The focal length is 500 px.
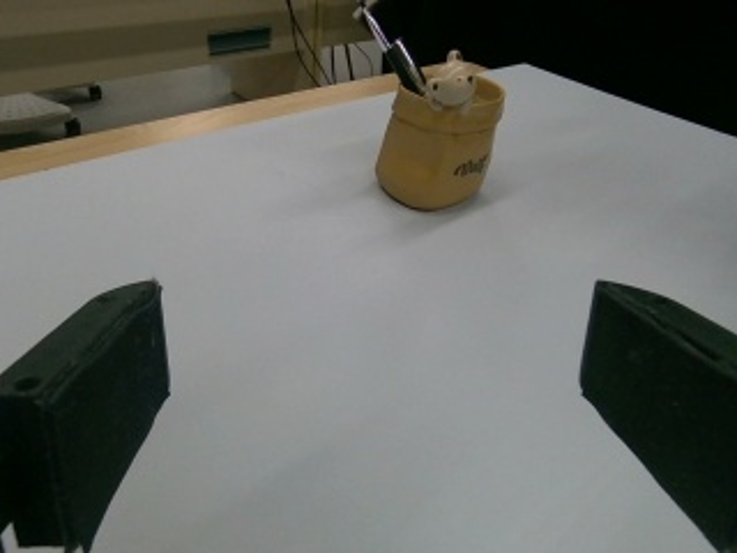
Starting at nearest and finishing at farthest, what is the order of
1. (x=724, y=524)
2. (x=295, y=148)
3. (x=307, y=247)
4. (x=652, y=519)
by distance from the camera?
1. (x=724, y=524)
2. (x=652, y=519)
3. (x=307, y=247)
4. (x=295, y=148)

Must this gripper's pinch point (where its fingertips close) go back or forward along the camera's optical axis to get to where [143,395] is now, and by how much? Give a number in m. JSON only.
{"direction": "back", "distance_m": 0.029}

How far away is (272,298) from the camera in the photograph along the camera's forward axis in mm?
280

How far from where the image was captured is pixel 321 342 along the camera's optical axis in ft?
0.849

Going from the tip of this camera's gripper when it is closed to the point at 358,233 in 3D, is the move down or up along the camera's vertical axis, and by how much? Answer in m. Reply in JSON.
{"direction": "up", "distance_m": 0.036}

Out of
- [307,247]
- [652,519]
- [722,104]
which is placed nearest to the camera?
[652,519]

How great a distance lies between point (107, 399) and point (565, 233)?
1.136 ft

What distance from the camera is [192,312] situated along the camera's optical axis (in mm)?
264

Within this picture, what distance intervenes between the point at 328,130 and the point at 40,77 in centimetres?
115.4

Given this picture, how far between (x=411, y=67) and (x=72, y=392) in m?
0.325

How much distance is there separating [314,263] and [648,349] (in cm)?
24.1

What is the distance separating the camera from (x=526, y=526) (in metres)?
0.198

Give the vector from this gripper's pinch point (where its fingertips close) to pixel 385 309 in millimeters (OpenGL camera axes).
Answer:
(10, -11, -170)

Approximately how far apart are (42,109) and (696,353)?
1991 mm

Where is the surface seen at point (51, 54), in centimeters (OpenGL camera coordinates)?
(-80.3, 56.5, -119.1)

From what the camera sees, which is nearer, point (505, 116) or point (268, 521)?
point (268, 521)

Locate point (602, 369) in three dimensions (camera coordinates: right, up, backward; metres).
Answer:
(0.041, -0.017, -0.093)

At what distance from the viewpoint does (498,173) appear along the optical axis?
428 mm

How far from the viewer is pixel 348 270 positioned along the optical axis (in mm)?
308

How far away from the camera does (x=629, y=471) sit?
0.223 m

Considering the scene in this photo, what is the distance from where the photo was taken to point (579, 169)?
0.450 metres

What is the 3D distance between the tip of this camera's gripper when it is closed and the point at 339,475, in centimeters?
11.7

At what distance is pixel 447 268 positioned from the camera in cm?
32.0

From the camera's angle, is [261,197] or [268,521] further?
[261,197]

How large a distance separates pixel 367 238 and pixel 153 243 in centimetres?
13.9

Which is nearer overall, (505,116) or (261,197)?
(261,197)

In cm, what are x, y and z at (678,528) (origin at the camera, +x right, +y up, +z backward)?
(12.0, -9.8, -20.5)
